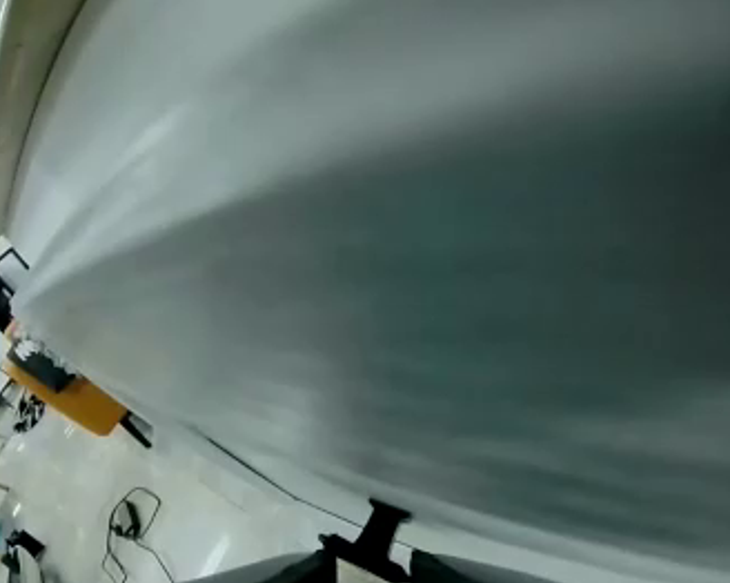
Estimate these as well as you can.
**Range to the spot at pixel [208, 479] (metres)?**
0.770 metres

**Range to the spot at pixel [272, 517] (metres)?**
0.626 metres

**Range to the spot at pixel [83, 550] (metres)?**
0.710 metres

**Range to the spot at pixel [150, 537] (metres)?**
0.681 metres

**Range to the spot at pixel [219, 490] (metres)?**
0.730 metres

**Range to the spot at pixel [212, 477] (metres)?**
0.771 metres

